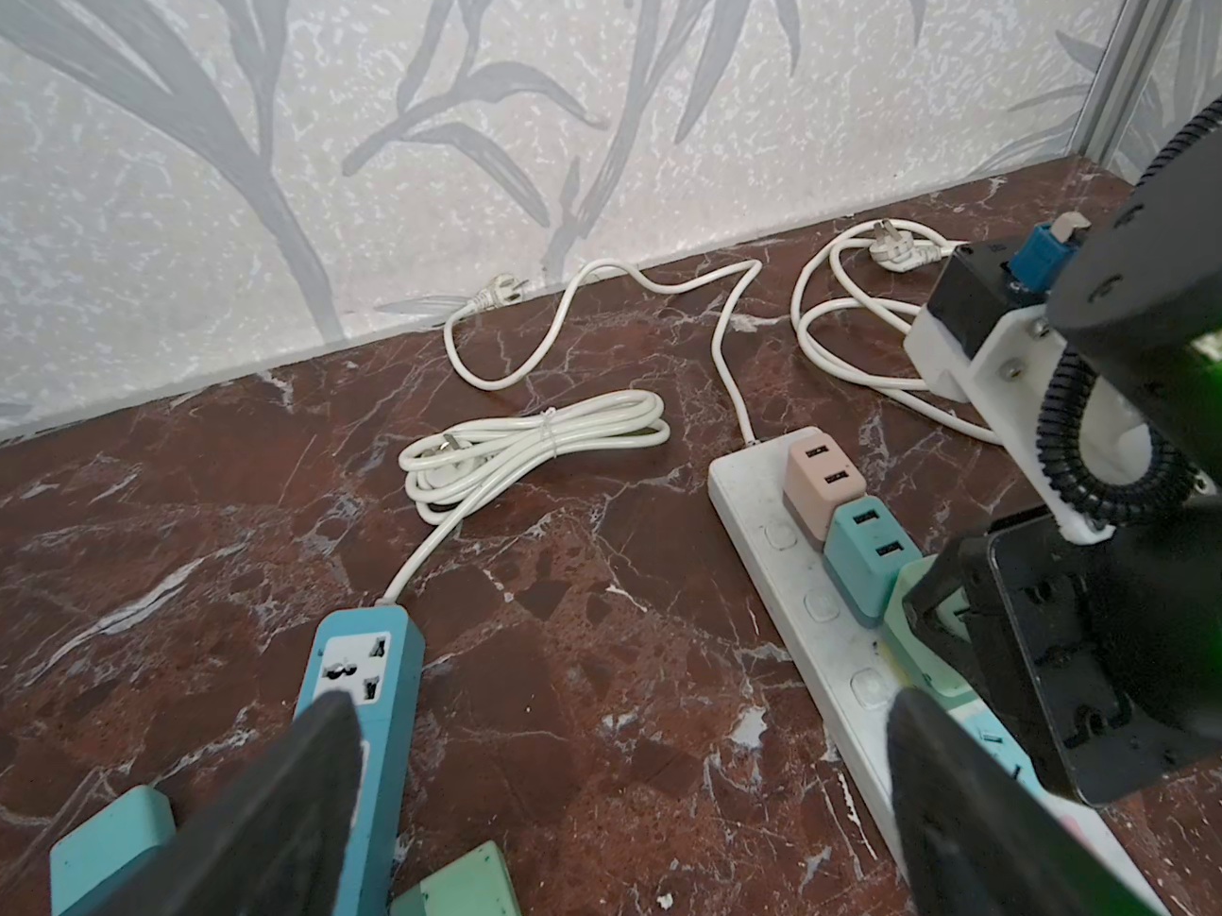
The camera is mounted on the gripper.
Measured side to side, is the beige plug located at (824, 480) larger than 8 cm? Reply YES or NO. Answer: NO
dist the beige plug located at (824, 480) to the teal plug located at (868, 543)? Use a full sentence. Answer: Going straight from the beige plug located at (824, 480) to the teal plug located at (868, 543) covers 3.8 cm.
Camera distance of the blue power strip located at (364, 661)? Use a full sentence. Answer: The camera is separated from the blue power strip located at (364, 661) by 32.5 cm.
